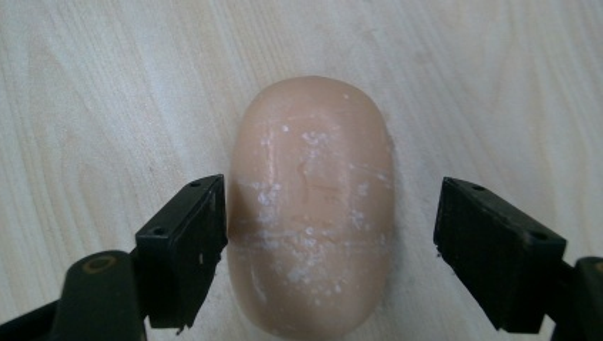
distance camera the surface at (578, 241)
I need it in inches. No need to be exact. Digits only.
5
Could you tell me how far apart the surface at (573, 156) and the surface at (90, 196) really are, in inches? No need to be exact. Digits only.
8
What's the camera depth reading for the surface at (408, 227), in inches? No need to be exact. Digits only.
5
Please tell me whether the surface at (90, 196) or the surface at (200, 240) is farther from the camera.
surface at (90, 196)
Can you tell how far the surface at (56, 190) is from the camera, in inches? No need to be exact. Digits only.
5
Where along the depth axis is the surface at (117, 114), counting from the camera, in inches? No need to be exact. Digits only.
5
